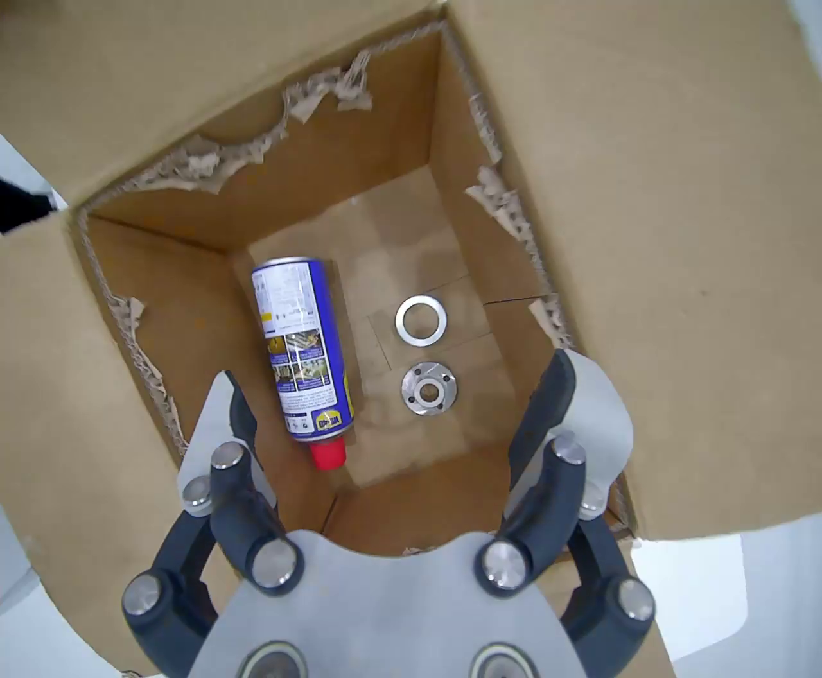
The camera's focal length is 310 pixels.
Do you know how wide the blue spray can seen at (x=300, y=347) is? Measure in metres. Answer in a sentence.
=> The physical width of the blue spray can seen at (x=300, y=347) comes out to 0.060 m.
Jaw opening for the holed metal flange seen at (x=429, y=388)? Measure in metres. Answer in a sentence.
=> A gripper closing on the holed metal flange seen at (x=429, y=388) needs an opening of about 0.057 m.
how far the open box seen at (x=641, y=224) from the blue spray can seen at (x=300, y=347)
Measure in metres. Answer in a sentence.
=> Taking depth into account, the open box seen at (x=641, y=224) and the blue spray can seen at (x=300, y=347) are 0.240 m apart.
